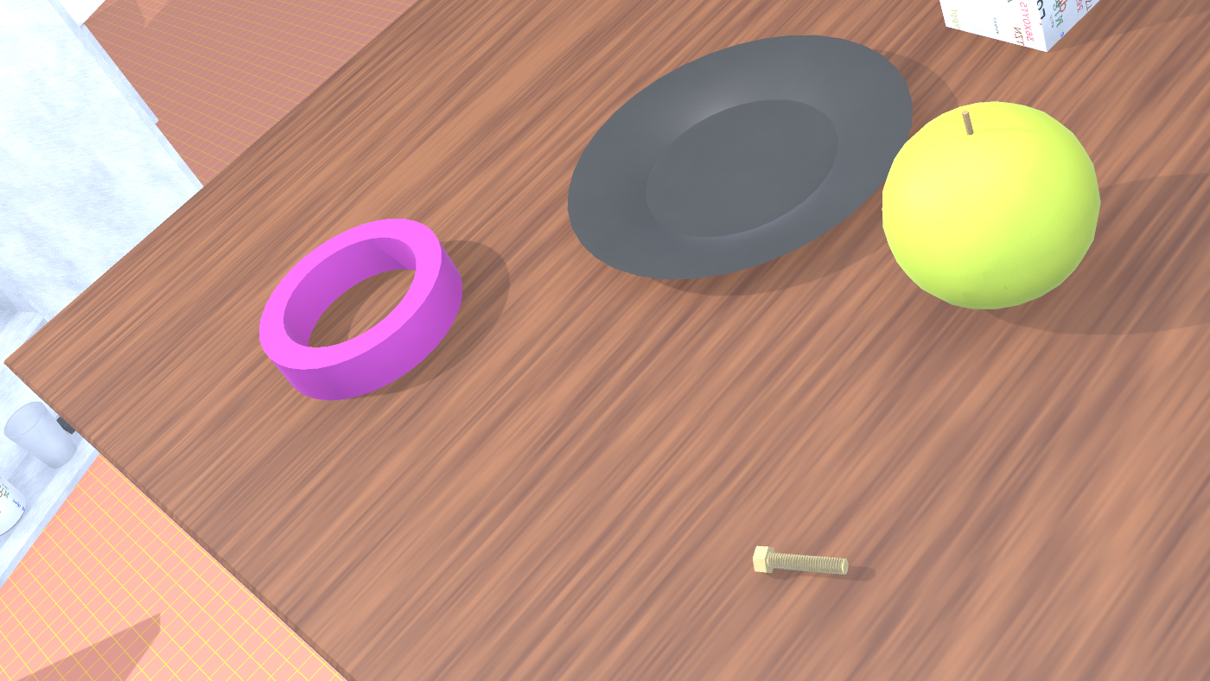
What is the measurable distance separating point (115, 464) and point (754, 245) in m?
0.354

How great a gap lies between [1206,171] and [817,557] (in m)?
0.233

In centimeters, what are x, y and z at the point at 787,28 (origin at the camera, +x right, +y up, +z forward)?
(10.0, 17.1, 72.4)

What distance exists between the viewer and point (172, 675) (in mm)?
1787

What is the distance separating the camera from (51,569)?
6.680 ft

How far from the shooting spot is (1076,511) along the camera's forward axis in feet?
1.508

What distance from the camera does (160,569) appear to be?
194.2 cm

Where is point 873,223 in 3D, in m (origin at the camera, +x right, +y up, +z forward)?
(0.120, 0.053, 0.595)

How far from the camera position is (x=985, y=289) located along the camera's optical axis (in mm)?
498

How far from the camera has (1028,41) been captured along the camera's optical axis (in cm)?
63.2

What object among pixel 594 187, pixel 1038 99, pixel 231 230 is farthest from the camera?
pixel 231 230

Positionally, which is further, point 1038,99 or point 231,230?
point 231,230

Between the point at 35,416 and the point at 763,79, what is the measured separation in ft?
6.008

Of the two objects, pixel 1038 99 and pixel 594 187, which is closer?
pixel 1038 99

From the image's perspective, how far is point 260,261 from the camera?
2.522 feet

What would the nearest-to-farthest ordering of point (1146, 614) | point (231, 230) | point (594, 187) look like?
point (1146, 614)
point (594, 187)
point (231, 230)

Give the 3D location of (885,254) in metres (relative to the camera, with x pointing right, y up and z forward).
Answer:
(0.123, 0.038, 0.579)

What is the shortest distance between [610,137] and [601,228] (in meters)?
0.070

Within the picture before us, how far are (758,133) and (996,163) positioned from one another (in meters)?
0.196

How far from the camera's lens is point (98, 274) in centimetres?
198.3

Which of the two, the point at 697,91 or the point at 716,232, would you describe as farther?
the point at 697,91

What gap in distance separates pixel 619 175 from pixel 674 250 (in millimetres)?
75

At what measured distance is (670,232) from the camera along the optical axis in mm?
637
